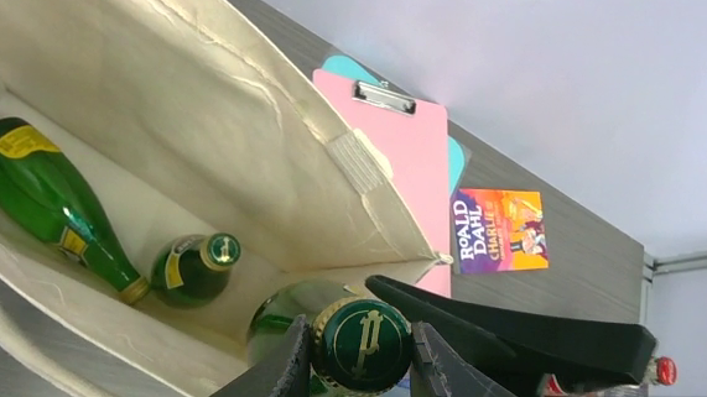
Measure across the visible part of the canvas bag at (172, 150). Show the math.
True size: about 17.9 cm
Edge pixels: (25, 297), (275, 48)
Size in pixels = sqrt((275 - 25)^2 + (297 - 48)^2) = 353 px
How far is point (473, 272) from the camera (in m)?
0.719
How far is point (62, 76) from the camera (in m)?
0.394
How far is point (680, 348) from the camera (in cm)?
96.2
